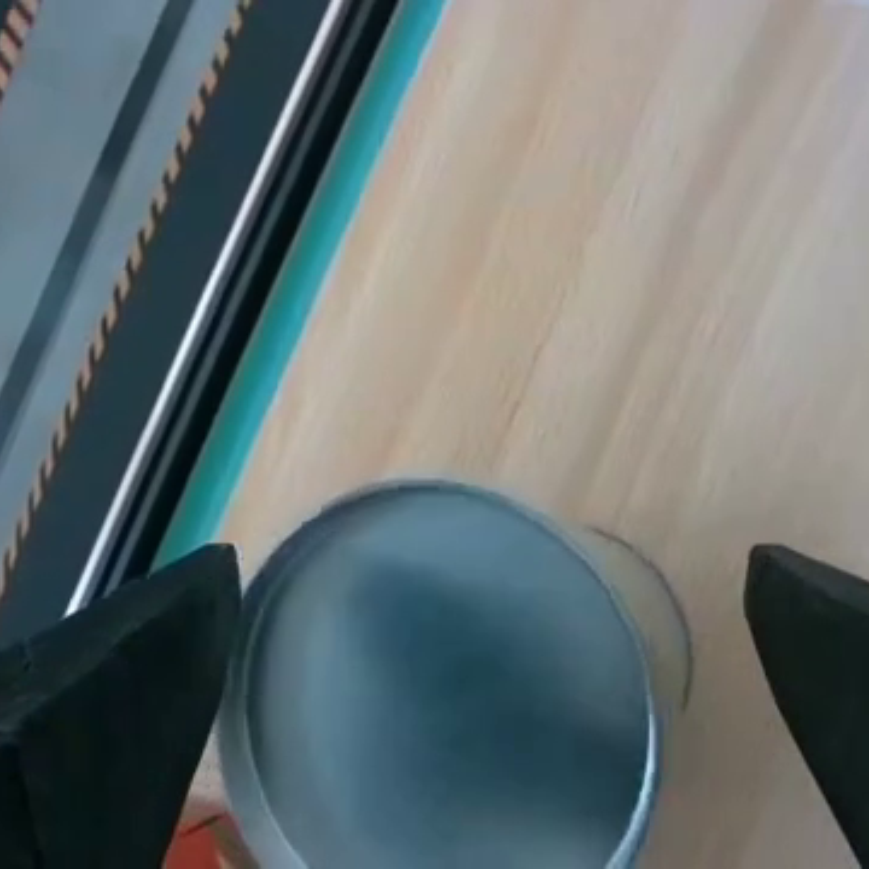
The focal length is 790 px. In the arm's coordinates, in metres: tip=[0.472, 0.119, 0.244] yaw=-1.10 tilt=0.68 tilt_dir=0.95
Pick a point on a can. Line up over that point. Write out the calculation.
Can: at (447, 674)
Going straight down, the gripper lands at: (504, 580)
Offset right in the picture ≈ -0.010 m
Offset up in the picture ≈ -0.013 m
Picture right, in the arm's axes = (cos(yaw), sin(yaw)) = (cos(-1.10), sin(-1.10)) = (0.454, -0.891)
Picture up, in the arm's axes = (-sin(yaw), cos(yaw)) = (0.891, 0.454)
Move = offset right × picture right + offset up × picture up = -0.010 × (0.454, -0.891) + (-0.013) × (0.891, 0.454) = (-0.016, 0.003) m
Target = tip + move = (0.472, 0.119) + (-0.016, 0.003) = (0.456, 0.122) m
Length of the move = √((-0.016)² + 0.003²) = 0.016 m
Already lined up (within 0.02 m)? 0.016 < 0.02, so yes
